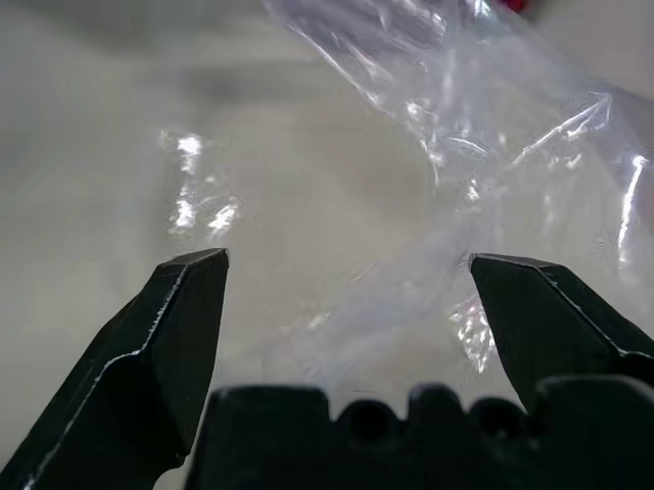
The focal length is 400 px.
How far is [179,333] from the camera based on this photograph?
0.07 meters

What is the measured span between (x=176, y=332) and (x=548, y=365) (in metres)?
0.07

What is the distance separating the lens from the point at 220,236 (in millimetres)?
190

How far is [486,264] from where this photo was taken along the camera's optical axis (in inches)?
3.74

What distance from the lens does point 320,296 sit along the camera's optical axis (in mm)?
180

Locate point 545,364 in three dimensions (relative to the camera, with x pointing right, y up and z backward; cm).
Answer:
(4.0, -2.2, -7.3)

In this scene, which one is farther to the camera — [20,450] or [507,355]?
[507,355]

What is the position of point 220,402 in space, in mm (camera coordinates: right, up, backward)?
(-13, -20, -52)

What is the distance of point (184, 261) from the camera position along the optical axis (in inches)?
3.16

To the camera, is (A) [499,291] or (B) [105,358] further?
(A) [499,291]

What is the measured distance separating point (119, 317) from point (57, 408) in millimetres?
16

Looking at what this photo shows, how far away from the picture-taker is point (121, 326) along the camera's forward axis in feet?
0.20

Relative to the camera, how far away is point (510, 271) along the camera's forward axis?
84 mm

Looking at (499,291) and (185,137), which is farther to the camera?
(185,137)

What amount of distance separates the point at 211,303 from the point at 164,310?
0.070ft

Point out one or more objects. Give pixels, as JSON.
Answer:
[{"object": "bag", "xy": [460, 185]}]

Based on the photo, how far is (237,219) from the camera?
0.20 metres
